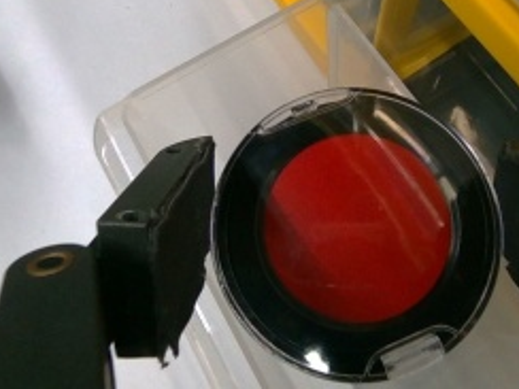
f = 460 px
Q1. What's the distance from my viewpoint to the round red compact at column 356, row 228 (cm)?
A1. 8.2

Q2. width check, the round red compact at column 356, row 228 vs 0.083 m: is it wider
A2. No.

